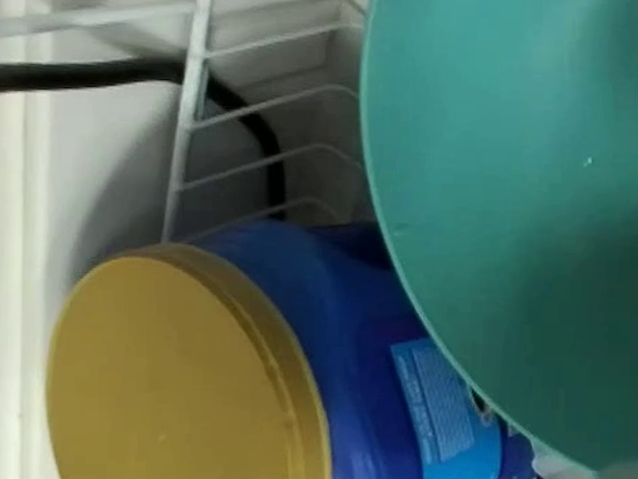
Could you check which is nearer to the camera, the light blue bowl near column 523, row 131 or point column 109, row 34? the light blue bowl near column 523, row 131
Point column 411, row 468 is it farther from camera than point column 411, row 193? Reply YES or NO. YES
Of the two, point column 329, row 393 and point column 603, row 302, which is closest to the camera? point column 603, row 302
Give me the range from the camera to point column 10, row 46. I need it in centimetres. 38.7 cm
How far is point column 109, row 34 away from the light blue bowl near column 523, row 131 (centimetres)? 17.5 cm
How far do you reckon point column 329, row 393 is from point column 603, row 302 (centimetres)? 13.3 cm
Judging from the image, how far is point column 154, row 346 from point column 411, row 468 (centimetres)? 11.3 cm
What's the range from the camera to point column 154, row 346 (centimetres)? 40.6 cm
